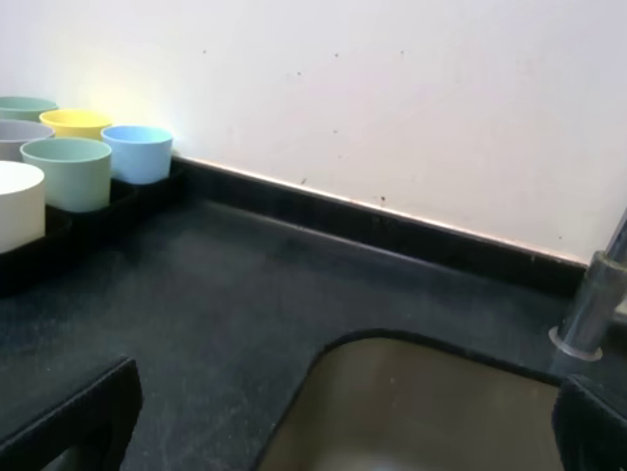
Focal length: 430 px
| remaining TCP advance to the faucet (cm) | 24 |
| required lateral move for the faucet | right |
